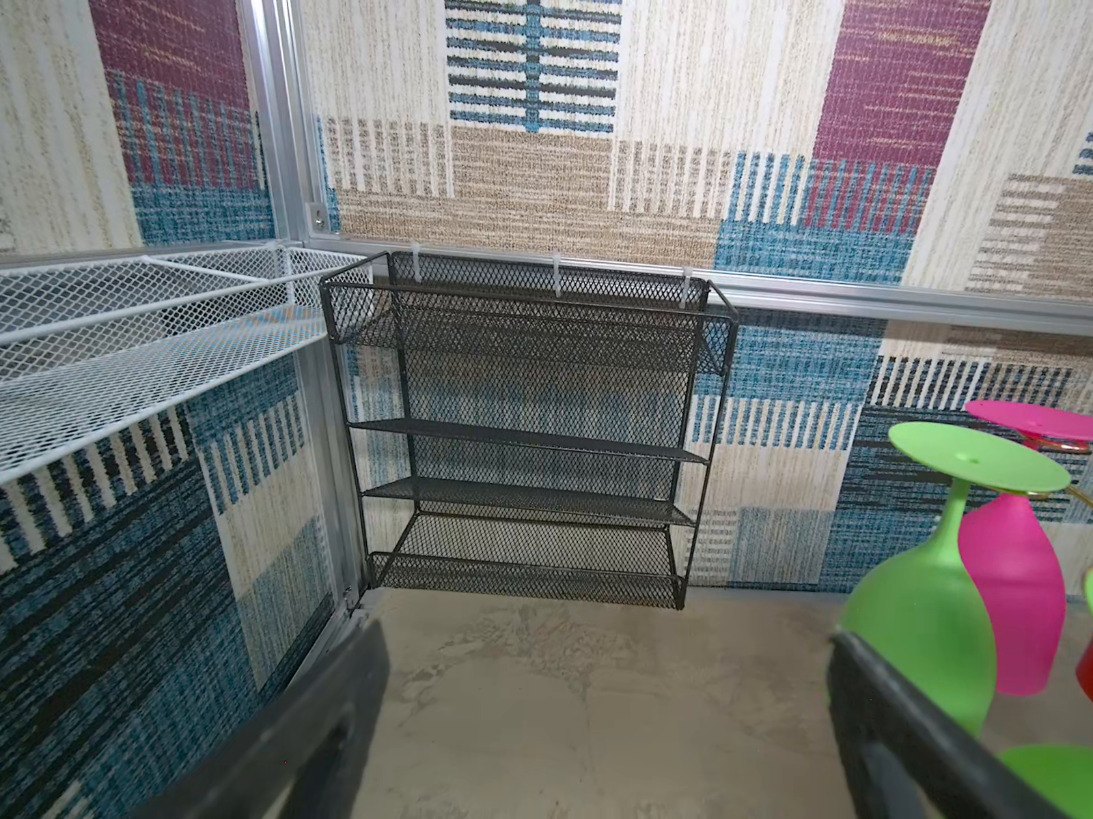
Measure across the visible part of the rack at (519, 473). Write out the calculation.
Physical span ≈ 44.8 cm
Edges: (346, 413), (715, 442)
Span in pixels = √((715 - 346)² + (442 - 413)²) = 370 px
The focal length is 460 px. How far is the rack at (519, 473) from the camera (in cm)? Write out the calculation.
Depth = focal length · physical span / span in pixels = 460 · 44.8 / 370 = 55.7 cm
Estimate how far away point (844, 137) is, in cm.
45.6
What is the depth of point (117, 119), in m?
0.296
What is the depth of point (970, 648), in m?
0.230
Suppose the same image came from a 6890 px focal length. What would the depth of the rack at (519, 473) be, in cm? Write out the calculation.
Depth = focal length · physical span / span in pixels = 6890 · 44.8 / 370 = 834.2 cm
